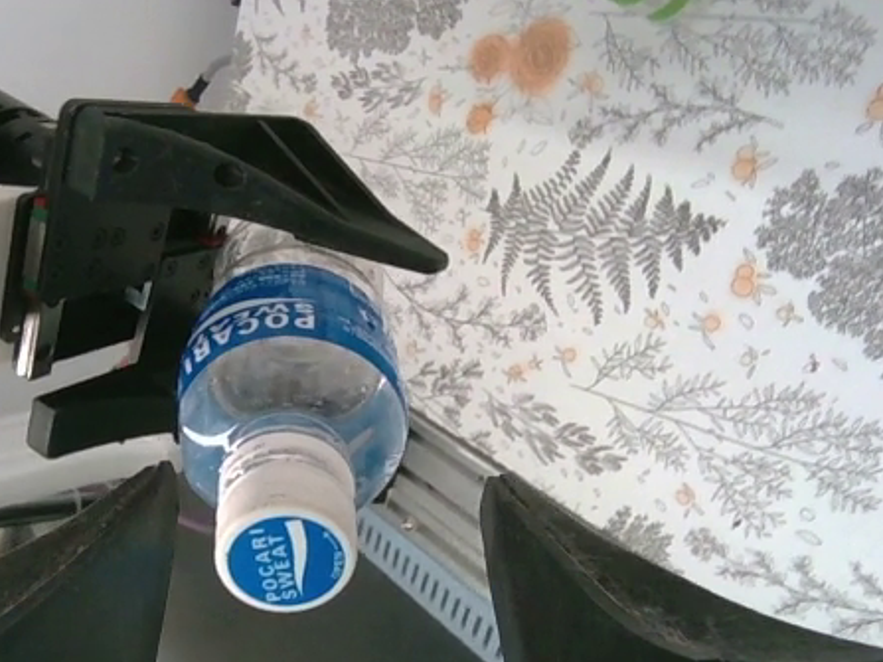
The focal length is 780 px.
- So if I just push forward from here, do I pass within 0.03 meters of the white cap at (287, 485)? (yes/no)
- Yes.
